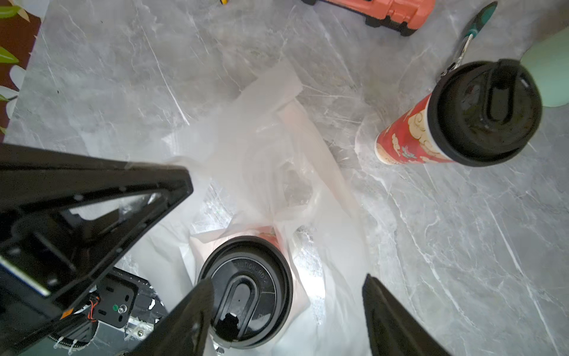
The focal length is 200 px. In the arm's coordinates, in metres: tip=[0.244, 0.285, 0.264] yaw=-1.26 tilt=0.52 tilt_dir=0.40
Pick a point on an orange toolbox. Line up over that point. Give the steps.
Orange toolbox: at (402, 15)
Spot straight below the gripper: (291, 217)
Gap right in the picture ≈ 0.172 m
Gap up in the picture ≈ 0.301 m
Picture right, in the arm's axes = (cos(yaw), sin(yaw)) = (cos(-1.26), sin(-1.26)) = (0.306, -0.952)
Picture up, in the arm's axes = (-sin(yaw), cos(yaw)) = (0.952, 0.306)
Move = gap right * picture right + gap up * picture up = 0.172 * (0.306, -0.952) + 0.301 * (0.952, 0.306) = (0.339, -0.072) m
Goal = tip + move = (0.244, 0.285) + (0.339, -0.072) = (0.583, 0.213) m
Length of the move = sqrt(0.339^2 + (-0.072)^2) = 0.347 m
Lined up already (within 0.02 m)? 0.347 >= 0.02, so no
